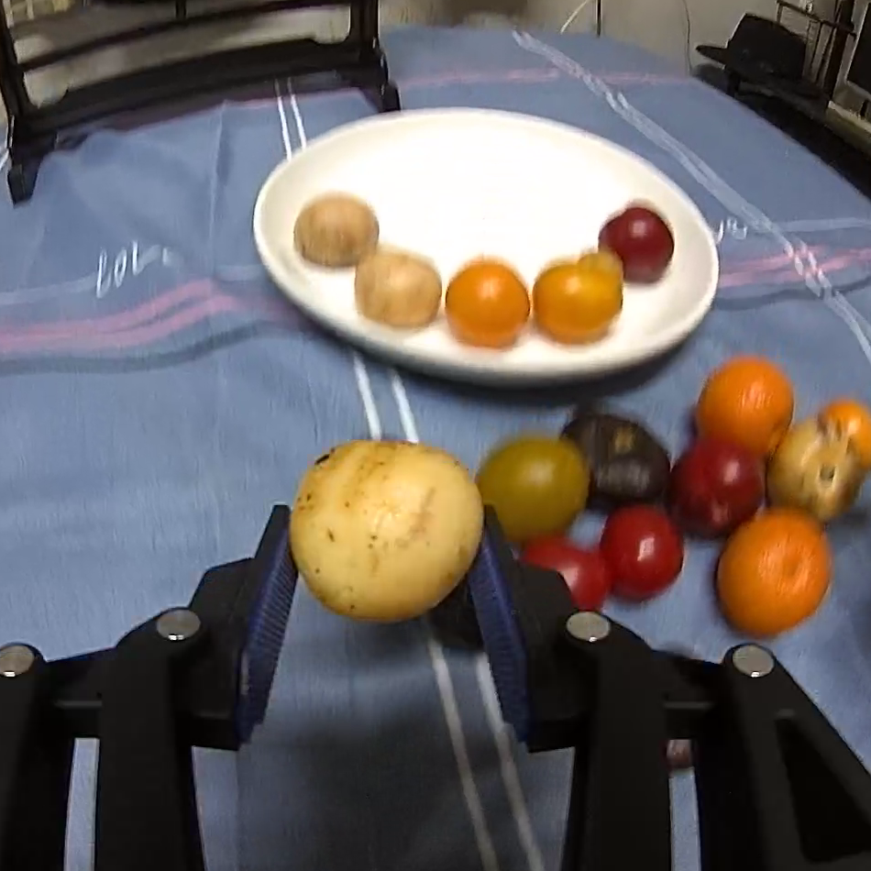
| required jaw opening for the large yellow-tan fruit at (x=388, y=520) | 1.4 inches |
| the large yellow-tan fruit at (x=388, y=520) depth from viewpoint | 3.8 inches |
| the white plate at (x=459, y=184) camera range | 13.9 inches |
